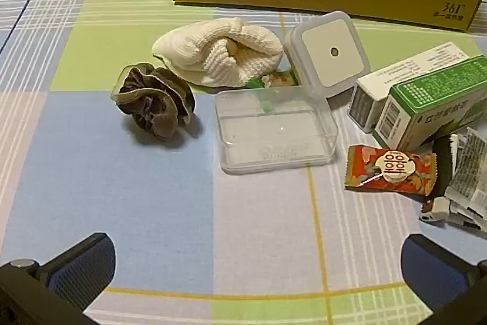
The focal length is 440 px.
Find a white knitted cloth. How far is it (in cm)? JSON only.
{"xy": [218, 51], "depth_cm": 33.6}
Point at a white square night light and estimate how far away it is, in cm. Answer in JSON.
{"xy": [326, 48], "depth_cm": 35.2}
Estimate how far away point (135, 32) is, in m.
0.410
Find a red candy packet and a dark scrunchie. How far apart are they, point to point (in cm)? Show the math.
Red candy packet: at (391, 169), depth ≈ 30.8 cm
Dark scrunchie: at (153, 102), depth ≈ 29.8 cm
Difference in the image plane ≈ 17.6 cm
Depth difference = 30.8 - 29.8 = 1.0 cm
Total distance = sqrt(difference in the image plane^2 + depth difference^2) = sqrt(17.6^2 + 1.0^2) = 17.6 cm
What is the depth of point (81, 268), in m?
0.115
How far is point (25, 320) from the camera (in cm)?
7.1
